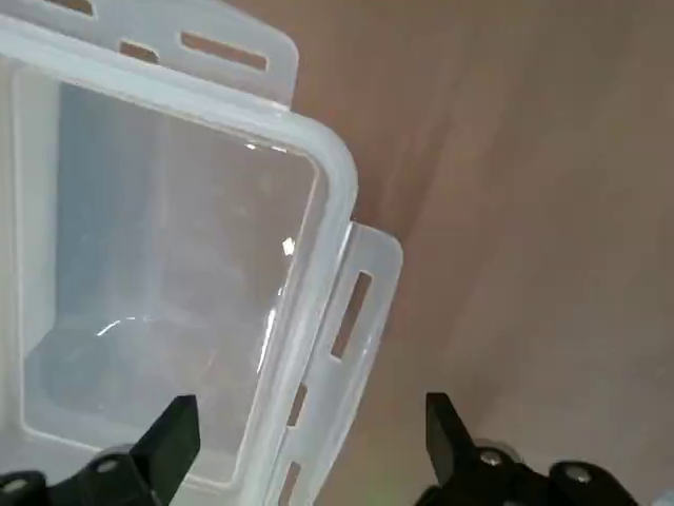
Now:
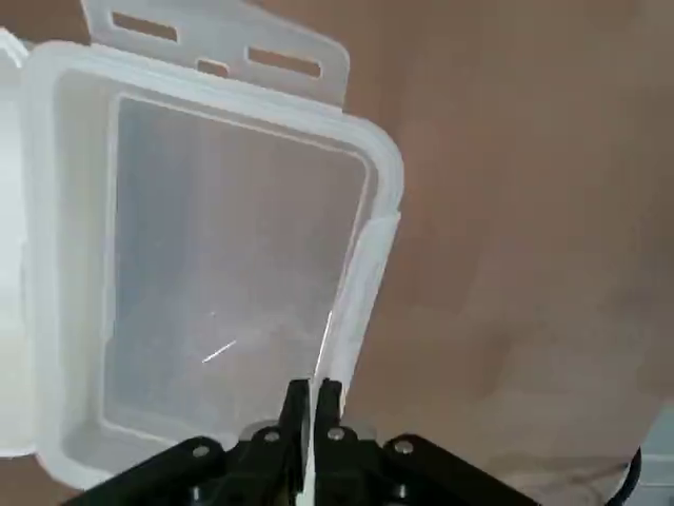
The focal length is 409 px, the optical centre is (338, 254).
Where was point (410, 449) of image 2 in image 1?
on the gripper
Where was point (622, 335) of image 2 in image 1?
[627, 402]
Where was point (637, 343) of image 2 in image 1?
[644, 412]
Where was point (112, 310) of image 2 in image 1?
[42, 302]
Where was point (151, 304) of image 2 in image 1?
[85, 301]
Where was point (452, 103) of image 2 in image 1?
[446, 113]
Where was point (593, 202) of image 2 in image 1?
[609, 249]
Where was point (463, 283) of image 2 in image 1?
[442, 321]
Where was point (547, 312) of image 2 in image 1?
[538, 365]
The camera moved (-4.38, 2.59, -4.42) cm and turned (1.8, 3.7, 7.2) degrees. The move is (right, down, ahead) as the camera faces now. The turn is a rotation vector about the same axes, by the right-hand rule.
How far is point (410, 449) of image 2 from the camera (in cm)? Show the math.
Match in image 1: it moves with the camera, so can't triangulate
Estimated depth ≈ 9.9 cm
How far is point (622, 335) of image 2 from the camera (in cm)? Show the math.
Match in image 1: (627, 402)
Lens distortion: small
Without the rotation = (627, 402) rotated by (-1.8, -3.7, -7.2) degrees = (608, 375)
Shift in y = 375 - 335 = 40 px
Pixels from centre = 375 - 254 = 121 px
Depth = (focal length * move down - pixels from centre * move ahead) / shift = (409 * 2.59 - 121 * (-4.42)) / 40 = (1059.31 - (-534.82)) / 40 = 1594.13 / 40 = 39.9 cm
